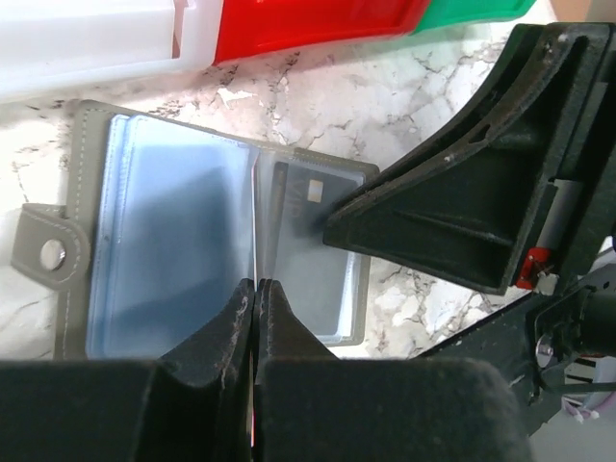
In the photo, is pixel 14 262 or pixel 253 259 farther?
pixel 253 259

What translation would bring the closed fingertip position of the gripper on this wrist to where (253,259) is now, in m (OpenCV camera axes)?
(-0.009, -0.007, 0.048)

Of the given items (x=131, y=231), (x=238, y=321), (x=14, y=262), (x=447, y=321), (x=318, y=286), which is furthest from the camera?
(x=447, y=321)

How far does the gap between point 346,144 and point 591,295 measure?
0.334 metres

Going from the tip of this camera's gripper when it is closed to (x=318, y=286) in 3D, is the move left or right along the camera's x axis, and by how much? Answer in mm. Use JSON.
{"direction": "right", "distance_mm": 22}

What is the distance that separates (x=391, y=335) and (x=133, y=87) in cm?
20.7

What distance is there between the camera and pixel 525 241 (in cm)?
16.5

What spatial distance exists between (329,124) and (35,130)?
0.143 metres

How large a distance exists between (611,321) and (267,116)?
37.8 cm

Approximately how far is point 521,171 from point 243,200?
115 mm

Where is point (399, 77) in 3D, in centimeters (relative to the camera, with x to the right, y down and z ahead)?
(5.7, -9.7, 26.7)

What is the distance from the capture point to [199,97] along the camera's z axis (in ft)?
0.612

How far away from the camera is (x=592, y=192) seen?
0.150m

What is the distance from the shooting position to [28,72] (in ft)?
0.393

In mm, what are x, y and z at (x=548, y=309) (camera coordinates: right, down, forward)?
(215, 71, 386)

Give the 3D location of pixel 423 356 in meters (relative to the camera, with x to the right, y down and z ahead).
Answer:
(0.080, 0.088, 0.294)

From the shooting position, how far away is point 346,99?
241mm

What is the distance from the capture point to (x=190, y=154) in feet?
0.568

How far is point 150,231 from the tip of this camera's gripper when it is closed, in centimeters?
5.4

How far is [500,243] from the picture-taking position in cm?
17.0

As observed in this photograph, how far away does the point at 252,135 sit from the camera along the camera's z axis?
0.204 metres

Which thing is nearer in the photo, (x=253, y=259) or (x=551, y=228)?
(x=551, y=228)

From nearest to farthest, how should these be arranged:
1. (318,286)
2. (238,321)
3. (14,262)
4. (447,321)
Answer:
1. (238,321)
2. (14,262)
3. (318,286)
4. (447,321)

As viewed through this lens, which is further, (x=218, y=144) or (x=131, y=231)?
(x=218, y=144)

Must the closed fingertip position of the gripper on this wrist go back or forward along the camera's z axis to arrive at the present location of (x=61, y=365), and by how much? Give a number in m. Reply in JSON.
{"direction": "back", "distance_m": 0.116}

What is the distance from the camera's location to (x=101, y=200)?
0.153 meters
